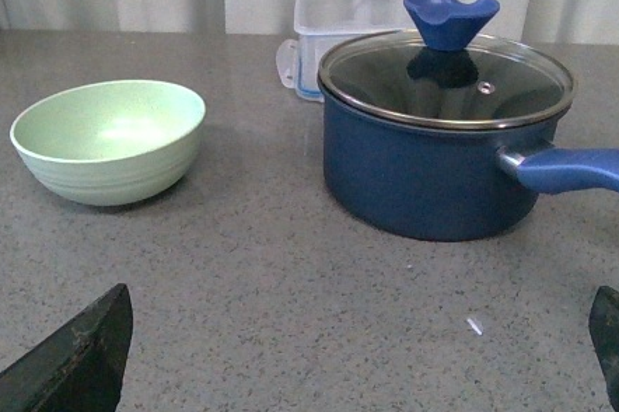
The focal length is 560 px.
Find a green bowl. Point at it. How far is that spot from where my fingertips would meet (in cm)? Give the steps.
Where the fingertips would meet: pixel (348, 300), depth ≈ 10.0 cm
Green bowl: pixel (105, 143), depth ≈ 44.8 cm
Forward = object depth - fingertip depth = 44.8 - 10.0 = 34.8 cm
Right of the fingertips ≈ -16.8 cm
Down from the fingertips ≈ -4.8 cm
Total distance = √(forward² + right² + down²) = √(34.8² + (-16.8)² + (-4.8)²) = 38.9 cm
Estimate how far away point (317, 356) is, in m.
0.28
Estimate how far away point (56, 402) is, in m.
0.07
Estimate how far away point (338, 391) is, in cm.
26.2
